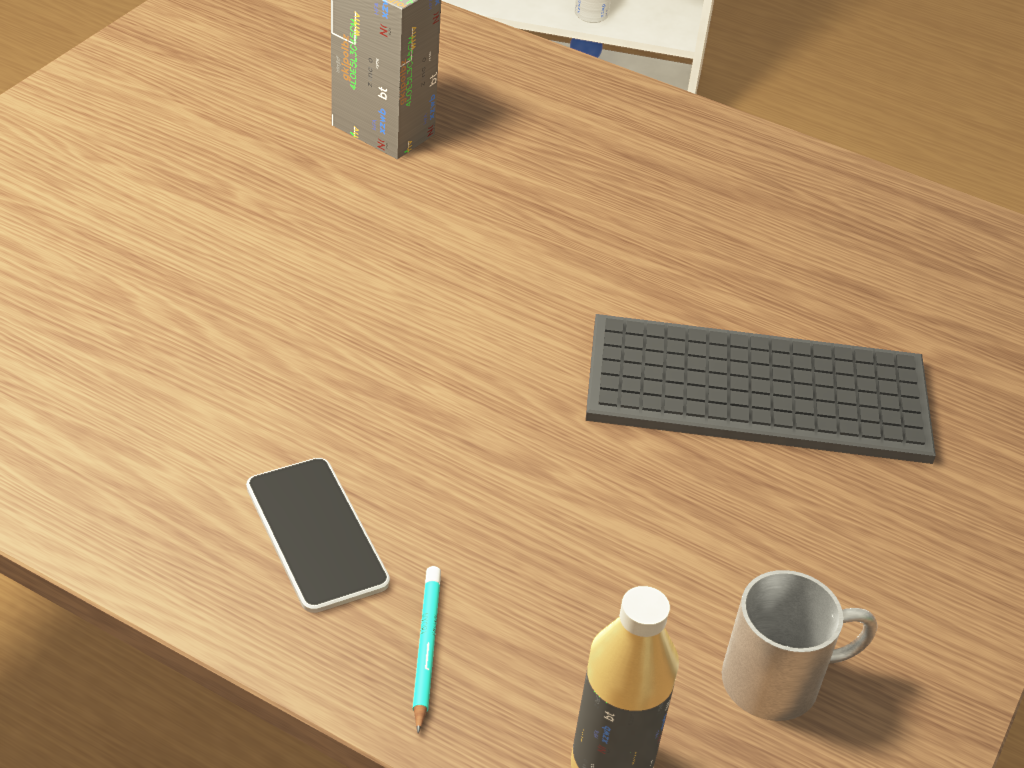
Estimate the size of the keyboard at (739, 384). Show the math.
True span ≈ 30.1 cm
Endpoints: (590, 366), (929, 409)
Span in pixels = sqrt((929 - 590)^2 + (409 - 366)^2) = 342 px
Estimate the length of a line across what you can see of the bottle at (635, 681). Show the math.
True span ≈ 5.7 cm
Endpoints: (586, 672), (672, 688)
Span in pixels = sqrt((672 - 586)^2 + (688 - 672)^2) = 87 px
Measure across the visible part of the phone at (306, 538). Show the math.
True span ≈ 7.0 cm
Endpoints: (277, 552), (356, 515)
Span in pixels = sqrt((356 - 277)^2 + (552 - 515)^2) = 87 px
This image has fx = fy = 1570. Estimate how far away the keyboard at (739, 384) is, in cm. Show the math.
Distance = focal length * true span / span in pixels = 1570 * 30.1 / 342 = 138.2 cm
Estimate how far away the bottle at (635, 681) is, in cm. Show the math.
Distance = focal length * true span / span in pixels = 1570 * 5.7 / 87 = 102.9 cm
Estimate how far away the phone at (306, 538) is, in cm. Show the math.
Distance = focal length * true span / span in pixels = 1570 * 7.0 / 87 = 126.3 cm
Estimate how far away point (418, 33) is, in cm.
153.2
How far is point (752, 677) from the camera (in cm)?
112.6
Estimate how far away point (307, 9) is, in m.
1.808
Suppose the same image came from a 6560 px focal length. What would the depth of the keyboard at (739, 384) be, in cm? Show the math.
Distance = focal length * true span / span in pixels = 6560 * 30.1 / 342 = 577.4 cm
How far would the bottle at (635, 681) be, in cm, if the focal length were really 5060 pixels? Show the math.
Distance = focal length * true span / span in pixels = 5060 * 5.7 / 87 = 331.5 cm
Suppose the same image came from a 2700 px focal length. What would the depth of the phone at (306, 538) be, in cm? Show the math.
Distance = focal length * true span / span in pixels = 2700 * 7.0 / 87 = 217.2 cm
